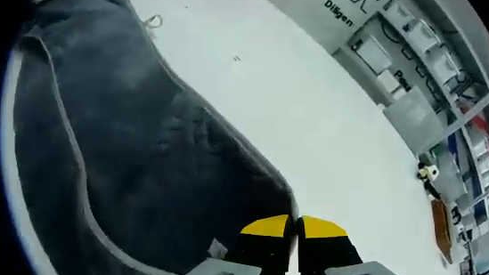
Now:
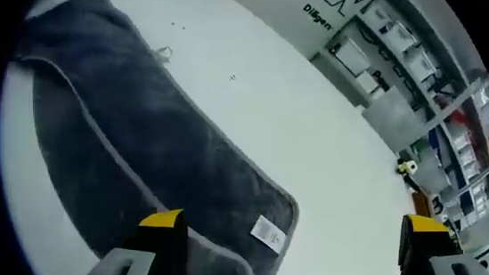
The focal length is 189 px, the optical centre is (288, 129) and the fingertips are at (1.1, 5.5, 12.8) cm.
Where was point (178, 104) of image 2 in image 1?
[155, 73]
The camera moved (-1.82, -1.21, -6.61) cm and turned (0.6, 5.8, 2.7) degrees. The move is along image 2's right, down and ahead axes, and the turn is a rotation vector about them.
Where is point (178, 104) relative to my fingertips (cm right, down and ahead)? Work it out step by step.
In image 1: (155, 73)
Lens distortion: too large to triangulate
Depth by eye: about 24.2 cm
Right of the camera: about -16.2 cm
Down from the camera: about -3.7 cm
From the fingertips = (right, down, depth) - fingertips = (-16.2, -3.7, 24.2) - (1.1, 5.5, 12.8) = (-17.3, -9.2, 11.4) cm
Is that point where the fingertips would close? no
